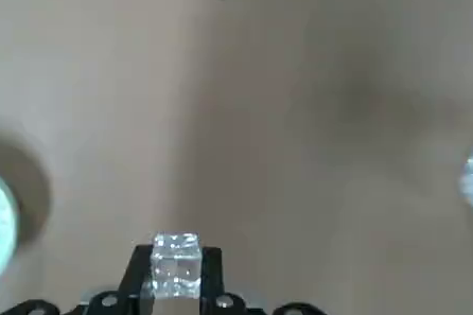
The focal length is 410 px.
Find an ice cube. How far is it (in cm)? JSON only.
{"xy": [175, 262], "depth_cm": 13.1}
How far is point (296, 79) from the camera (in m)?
0.421
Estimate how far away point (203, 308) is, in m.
0.113
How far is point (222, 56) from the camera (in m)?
0.412
